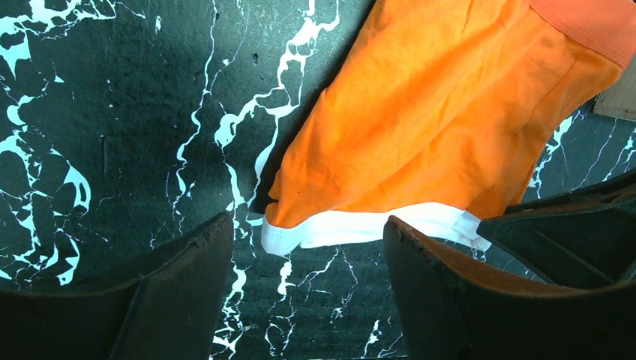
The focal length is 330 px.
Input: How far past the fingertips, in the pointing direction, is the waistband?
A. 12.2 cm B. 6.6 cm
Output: A. 12.2 cm
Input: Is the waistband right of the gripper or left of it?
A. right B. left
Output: A. right
